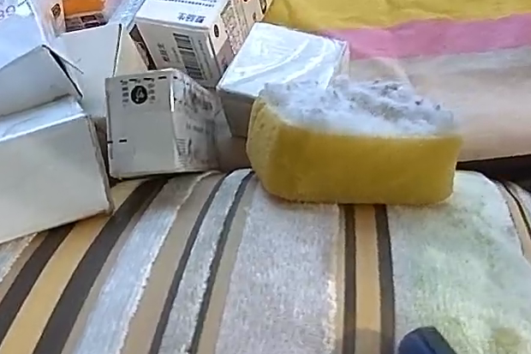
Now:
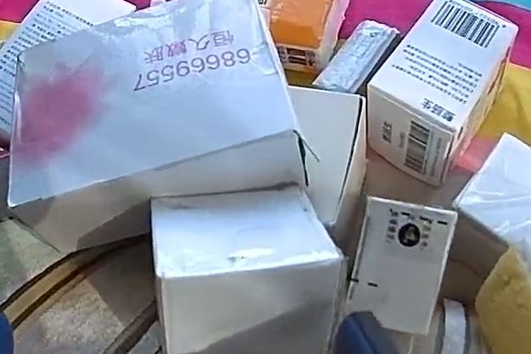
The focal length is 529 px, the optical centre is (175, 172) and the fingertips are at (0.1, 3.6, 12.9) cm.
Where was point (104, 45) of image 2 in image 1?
out of view
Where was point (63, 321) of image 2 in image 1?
out of view
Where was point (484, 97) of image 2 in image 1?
[239, 2]
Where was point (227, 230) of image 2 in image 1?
[8, 125]
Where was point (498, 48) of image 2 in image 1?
out of view
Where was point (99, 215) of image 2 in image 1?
out of view
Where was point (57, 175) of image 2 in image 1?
out of view
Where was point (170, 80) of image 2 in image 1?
out of view
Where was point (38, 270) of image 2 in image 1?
out of view
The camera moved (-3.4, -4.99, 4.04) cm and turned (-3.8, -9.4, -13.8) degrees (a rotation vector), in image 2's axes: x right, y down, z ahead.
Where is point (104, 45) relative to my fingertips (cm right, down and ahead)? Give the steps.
Match in image 1: out of view, so can't triangulate
Depth ≈ 16.9 cm
Right of the camera ≈ -2.4 cm
Down from the camera ≈ -4.2 cm
Offset = (right, down, depth) - fingertips = (-2.4, -4.2, 16.9) - (0.1, 3.6, 12.9) = (-2.5, -7.8, 4.0) cm
Between the fingers? no
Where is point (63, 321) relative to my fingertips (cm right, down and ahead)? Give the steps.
Match in image 1: out of view, so can't triangulate
Depth ≈ 15.0 cm
Right of the camera ≈ -3.3 cm
Down from the camera ≈ 4.4 cm
Offset = (right, down, depth) - fingertips = (-3.3, 4.4, 15.0) - (0.1, 3.6, 12.9) = (-3.4, 0.8, 2.1) cm
Between the fingers? no
